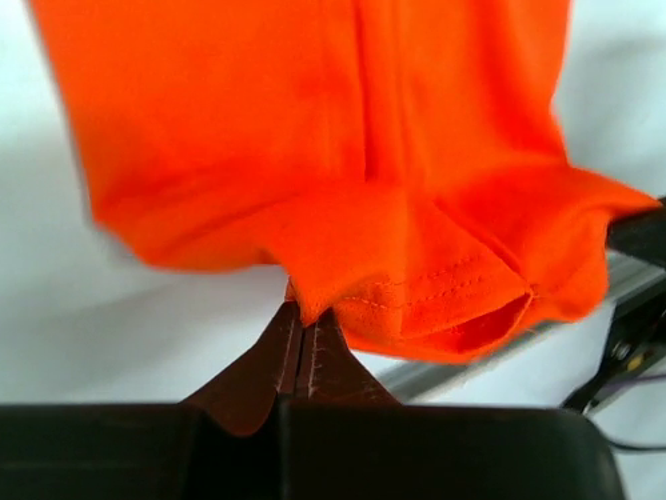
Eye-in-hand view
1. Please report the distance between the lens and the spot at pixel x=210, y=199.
192 millimeters.
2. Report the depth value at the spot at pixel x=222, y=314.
225 millimeters.
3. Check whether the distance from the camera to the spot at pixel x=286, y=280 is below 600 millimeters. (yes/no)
Yes.
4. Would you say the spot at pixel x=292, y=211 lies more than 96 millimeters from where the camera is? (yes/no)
Yes.
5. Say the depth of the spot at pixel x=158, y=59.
173 millimeters.
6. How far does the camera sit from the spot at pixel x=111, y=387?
209 millimeters.
